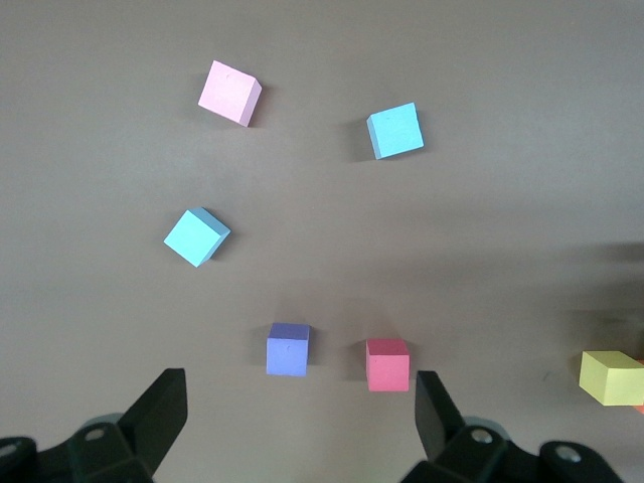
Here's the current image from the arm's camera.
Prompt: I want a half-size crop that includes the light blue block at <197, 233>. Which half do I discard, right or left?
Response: Right

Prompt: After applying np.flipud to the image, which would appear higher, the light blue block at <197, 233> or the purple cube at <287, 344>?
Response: The purple cube

